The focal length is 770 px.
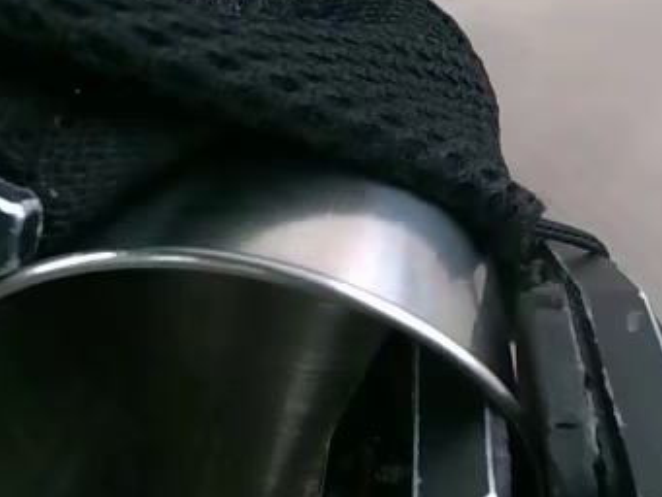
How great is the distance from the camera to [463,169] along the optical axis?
0.065 metres

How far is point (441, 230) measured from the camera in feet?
0.216

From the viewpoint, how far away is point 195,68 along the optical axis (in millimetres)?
57

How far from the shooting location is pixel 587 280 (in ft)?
0.233

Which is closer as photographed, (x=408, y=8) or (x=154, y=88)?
(x=154, y=88)

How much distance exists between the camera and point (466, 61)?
89 mm

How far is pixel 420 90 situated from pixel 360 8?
0.075 feet

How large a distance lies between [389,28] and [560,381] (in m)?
0.044

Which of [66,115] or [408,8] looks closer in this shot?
[66,115]

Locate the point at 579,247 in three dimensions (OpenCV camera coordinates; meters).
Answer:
(0.026, 0.000, 0.079)

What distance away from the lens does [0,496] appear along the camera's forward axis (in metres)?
0.078

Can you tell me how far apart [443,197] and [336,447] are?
2.3cm

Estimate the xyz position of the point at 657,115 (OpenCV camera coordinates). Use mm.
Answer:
(60, -24, 135)

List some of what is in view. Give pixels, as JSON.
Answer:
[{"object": "metal cup", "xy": [197, 385]}]

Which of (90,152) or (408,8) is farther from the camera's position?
(408,8)

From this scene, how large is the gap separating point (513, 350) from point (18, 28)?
0.046 m

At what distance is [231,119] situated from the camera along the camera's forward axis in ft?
0.200

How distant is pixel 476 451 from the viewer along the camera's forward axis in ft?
0.194
